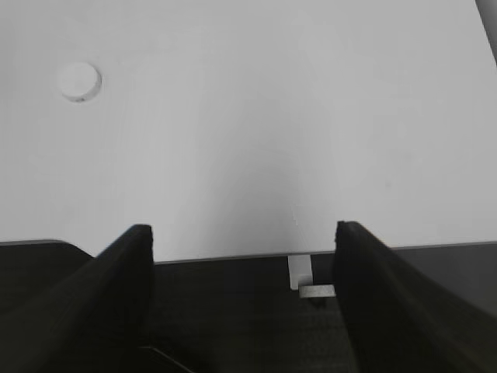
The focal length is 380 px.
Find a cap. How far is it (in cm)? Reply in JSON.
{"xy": [80, 81], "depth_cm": 35.7}
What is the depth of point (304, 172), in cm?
34.4
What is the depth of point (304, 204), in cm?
33.4
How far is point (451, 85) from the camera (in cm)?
37.9
